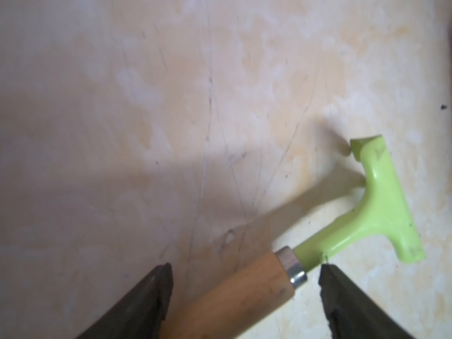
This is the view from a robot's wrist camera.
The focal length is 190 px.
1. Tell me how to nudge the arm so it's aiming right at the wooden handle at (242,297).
0.1 centimetres left, 0.4 centimetres down
